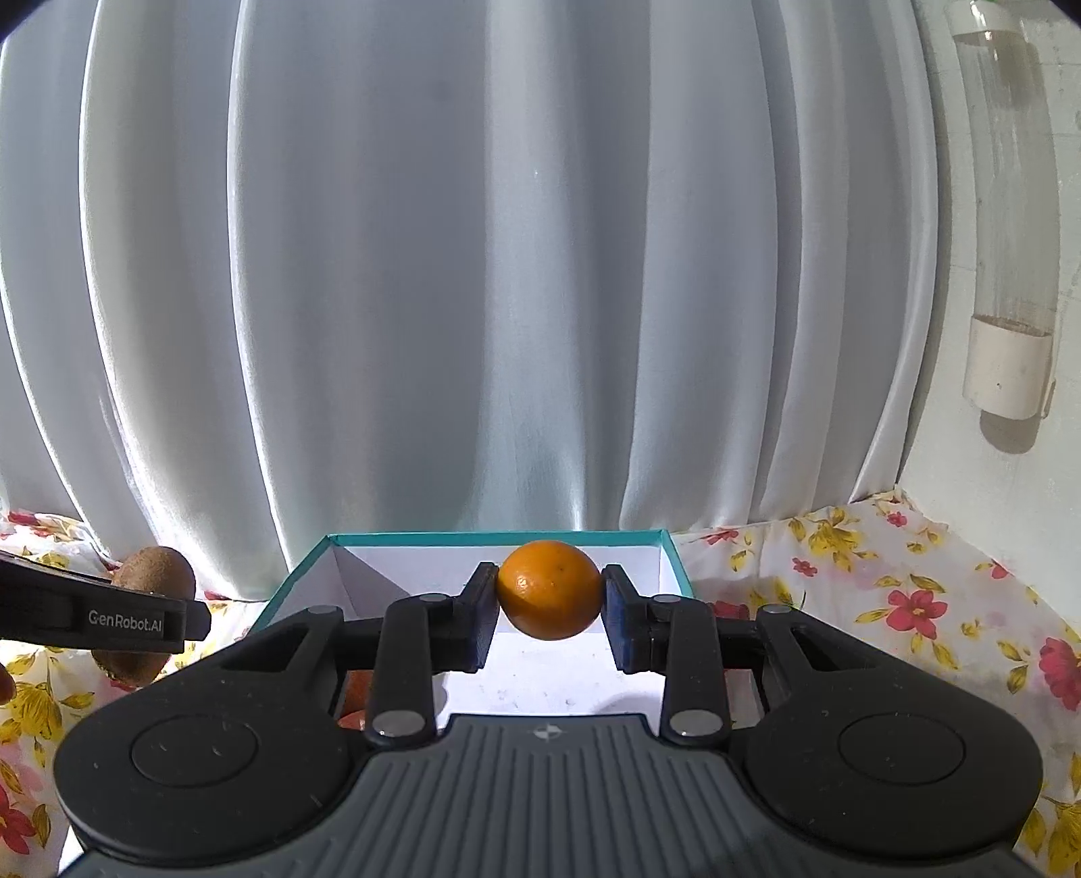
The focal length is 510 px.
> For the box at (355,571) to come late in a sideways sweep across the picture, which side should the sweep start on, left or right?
right
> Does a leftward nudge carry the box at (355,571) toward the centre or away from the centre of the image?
away from the centre
